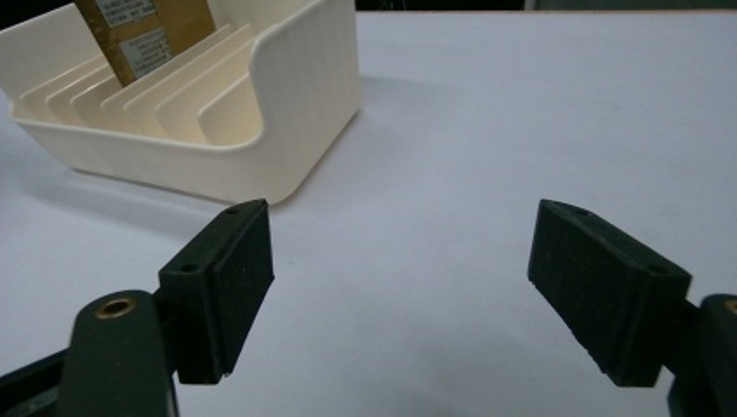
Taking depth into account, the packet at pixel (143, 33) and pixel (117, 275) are 15 centimeters apart.
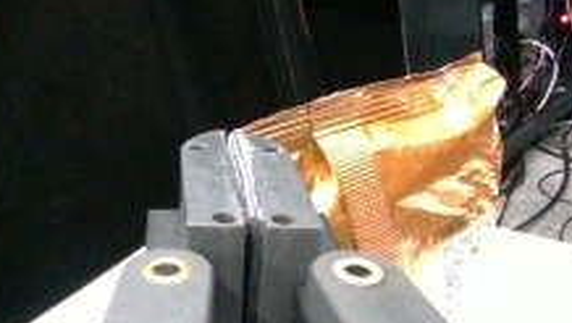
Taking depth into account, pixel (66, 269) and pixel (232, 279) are 131 centimeters apart.
